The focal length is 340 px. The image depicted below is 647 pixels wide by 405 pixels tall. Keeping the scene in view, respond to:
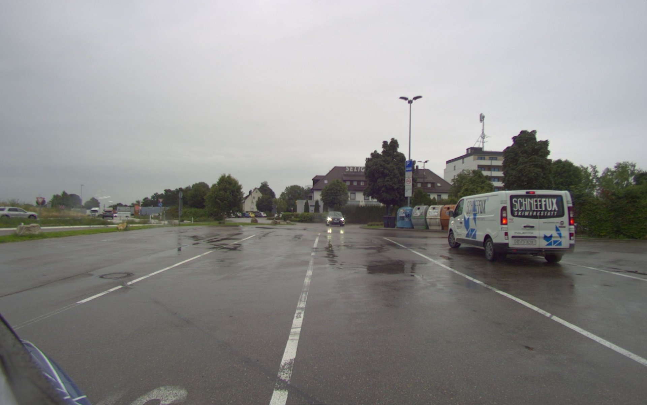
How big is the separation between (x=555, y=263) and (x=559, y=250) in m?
0.63

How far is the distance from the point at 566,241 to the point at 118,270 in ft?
35.8

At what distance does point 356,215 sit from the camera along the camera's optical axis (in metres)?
53.9

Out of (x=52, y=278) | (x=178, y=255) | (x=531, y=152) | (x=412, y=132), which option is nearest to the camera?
(x=52, y=278)

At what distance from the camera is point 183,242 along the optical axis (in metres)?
14.8

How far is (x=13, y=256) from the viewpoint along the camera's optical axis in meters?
9.76

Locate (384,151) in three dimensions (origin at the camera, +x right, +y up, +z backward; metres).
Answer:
(6.02, 4.44, -30.72)

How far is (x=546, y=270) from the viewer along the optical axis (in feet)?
26.6

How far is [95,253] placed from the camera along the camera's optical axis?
10.6 meters

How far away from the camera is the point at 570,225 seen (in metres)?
8.28

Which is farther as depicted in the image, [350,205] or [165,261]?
[350,205]

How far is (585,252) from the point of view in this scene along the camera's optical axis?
311 inches

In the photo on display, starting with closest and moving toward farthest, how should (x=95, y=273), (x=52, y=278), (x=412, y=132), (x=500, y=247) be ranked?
(x=52, y=278), (x=95, y=273), (x=500, y=247), (x=412, y=132)

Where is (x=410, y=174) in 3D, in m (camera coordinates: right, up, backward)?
(7.41, 2.07, -26.98)

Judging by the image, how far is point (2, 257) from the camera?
31.2ft

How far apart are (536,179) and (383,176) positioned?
1125cm

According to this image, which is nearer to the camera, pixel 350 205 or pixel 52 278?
pixel 52 278

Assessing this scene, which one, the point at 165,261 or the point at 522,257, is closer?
the point at 522,257

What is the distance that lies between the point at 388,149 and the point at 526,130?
10660mm

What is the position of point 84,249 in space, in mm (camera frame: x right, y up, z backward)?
(-8142, -1626, -11710)

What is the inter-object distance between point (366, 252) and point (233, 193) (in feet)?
94.5

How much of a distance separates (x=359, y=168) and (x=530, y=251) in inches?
2833

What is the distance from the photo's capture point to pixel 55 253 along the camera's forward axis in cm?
1047
